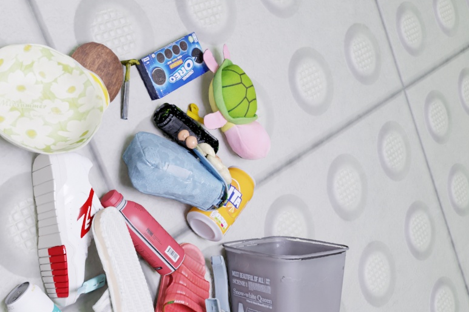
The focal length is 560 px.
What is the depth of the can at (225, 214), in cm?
106.1
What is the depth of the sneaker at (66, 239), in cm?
87.1
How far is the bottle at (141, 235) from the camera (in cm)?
95.3
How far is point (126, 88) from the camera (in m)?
0.972
